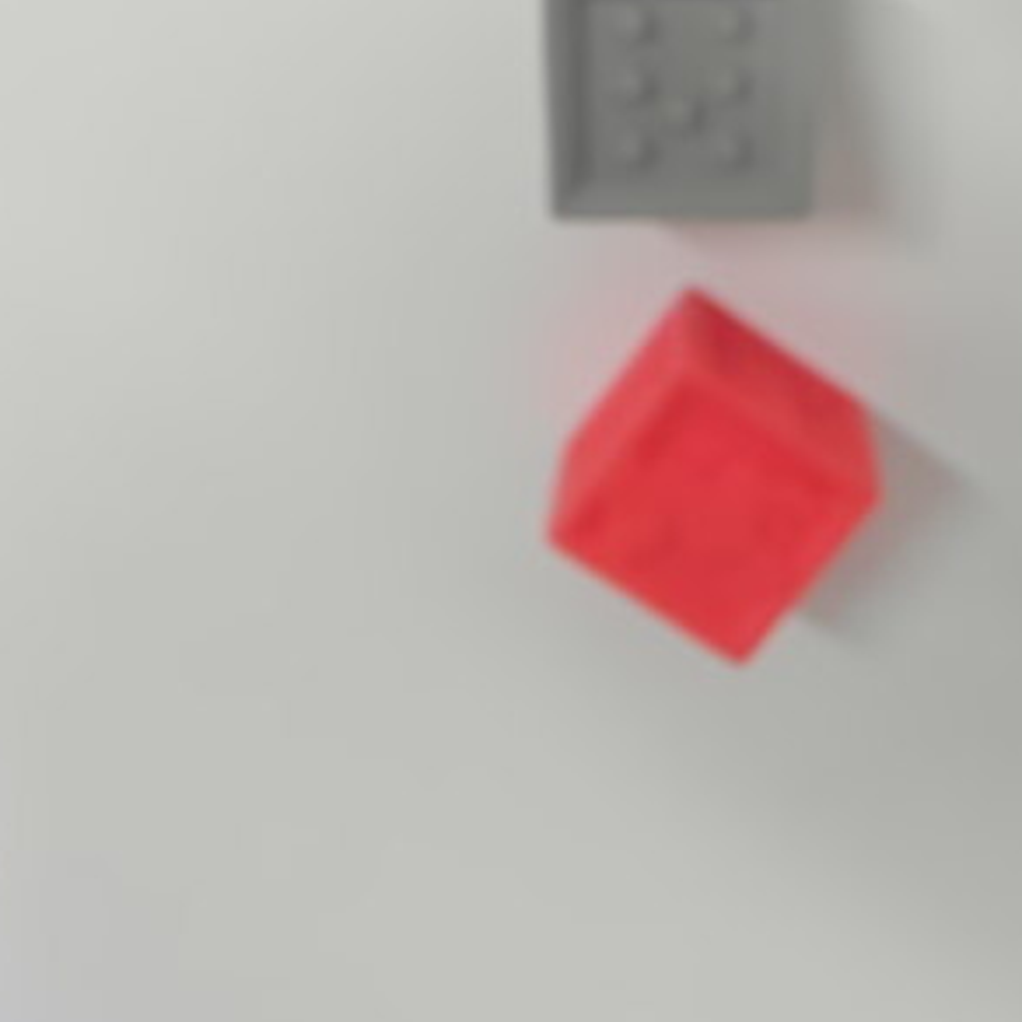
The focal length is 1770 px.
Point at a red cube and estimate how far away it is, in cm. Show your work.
Position in the image: (719, 481)
Opposite edges: (602, 401), (830, 556)
Size in pixels = √((830 - 602)² + (556 - 401)²) = 276 px
True size ≈ 6.5 cm
Distance from the camera = focal length · true size / size in pixels = 1770 · 6.5 / 276 = 41.7 cm
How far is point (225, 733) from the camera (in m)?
0.46
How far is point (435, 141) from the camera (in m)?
0.42
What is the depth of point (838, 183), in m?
0.42
